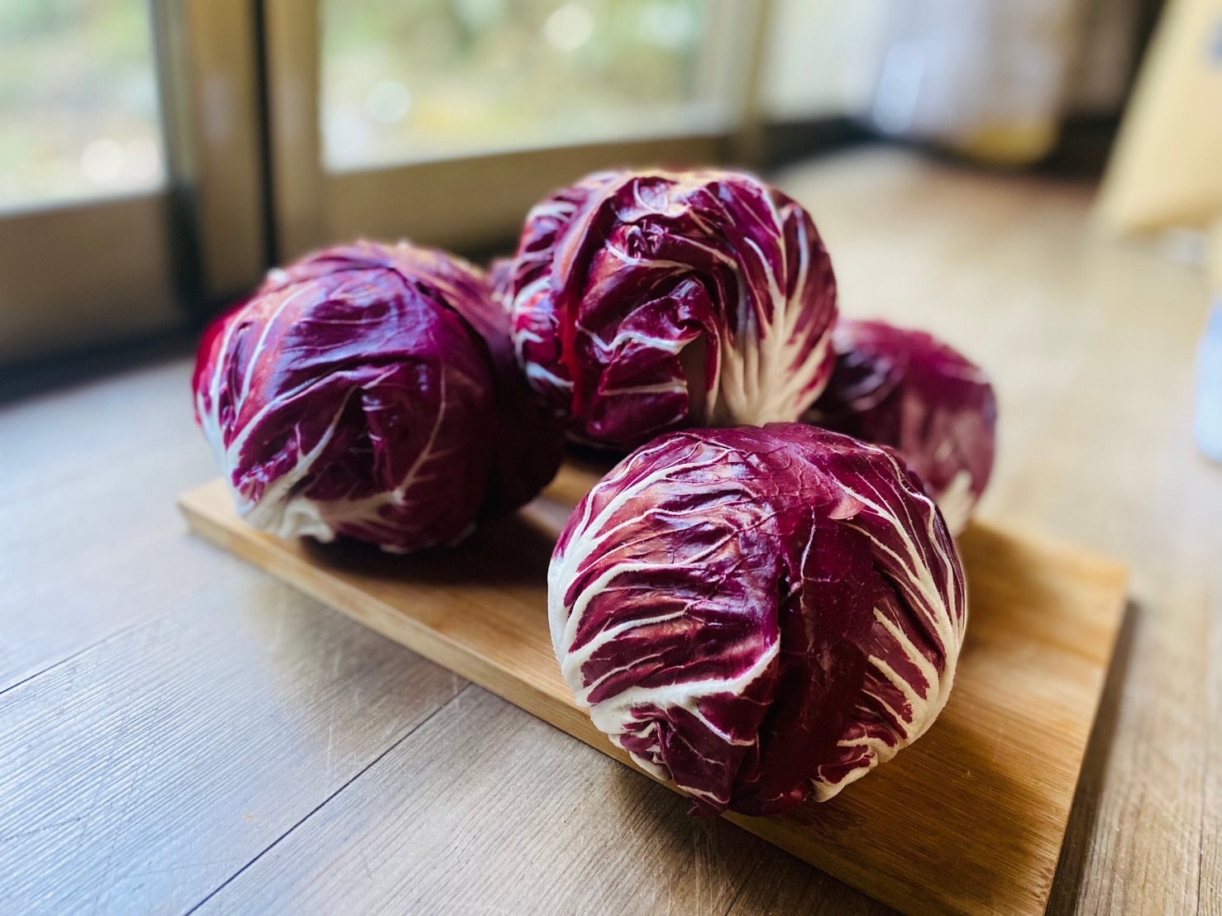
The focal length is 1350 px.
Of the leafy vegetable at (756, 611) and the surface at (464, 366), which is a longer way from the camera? surface at (464, 366)
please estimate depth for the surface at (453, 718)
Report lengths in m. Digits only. 0.458
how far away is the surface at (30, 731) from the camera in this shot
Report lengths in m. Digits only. 0.435
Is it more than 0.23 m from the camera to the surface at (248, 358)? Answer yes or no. Yes.
